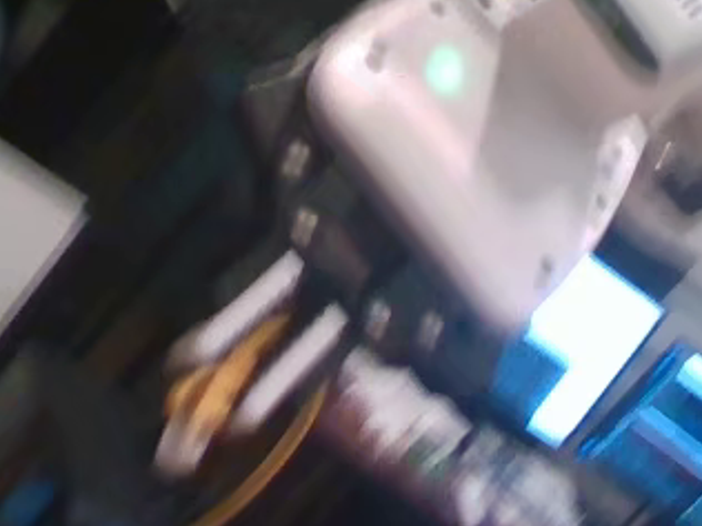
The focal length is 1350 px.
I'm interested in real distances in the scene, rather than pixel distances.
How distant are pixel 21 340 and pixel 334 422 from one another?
0.618 metres

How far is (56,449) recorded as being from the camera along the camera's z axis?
1802 millimetres

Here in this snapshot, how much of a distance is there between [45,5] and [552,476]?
1.320 meters

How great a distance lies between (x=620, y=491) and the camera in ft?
9.318

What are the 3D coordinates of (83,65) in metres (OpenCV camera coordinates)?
(-0.522, -0.385, 2.629)

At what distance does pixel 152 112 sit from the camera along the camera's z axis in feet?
8.767

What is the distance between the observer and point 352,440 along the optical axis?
6.982ft

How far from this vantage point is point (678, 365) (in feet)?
9.345

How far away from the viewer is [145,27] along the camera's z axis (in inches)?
104.00

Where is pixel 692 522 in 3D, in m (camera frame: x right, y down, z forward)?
(0.709, 0.540, 2.854)

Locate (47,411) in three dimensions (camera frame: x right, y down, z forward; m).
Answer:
(-0.420, 0.206, 1.882)

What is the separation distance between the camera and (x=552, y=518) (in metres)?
2.472

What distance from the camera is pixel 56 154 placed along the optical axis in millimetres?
2651

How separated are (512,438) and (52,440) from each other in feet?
3.230

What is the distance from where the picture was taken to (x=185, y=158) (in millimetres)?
2702
